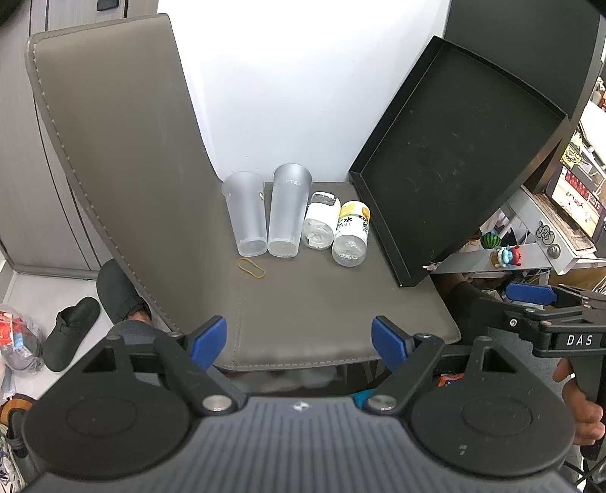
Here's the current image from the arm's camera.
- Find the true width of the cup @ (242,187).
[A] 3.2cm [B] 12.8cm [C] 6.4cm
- [C]
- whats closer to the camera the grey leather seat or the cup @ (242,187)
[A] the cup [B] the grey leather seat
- [B]
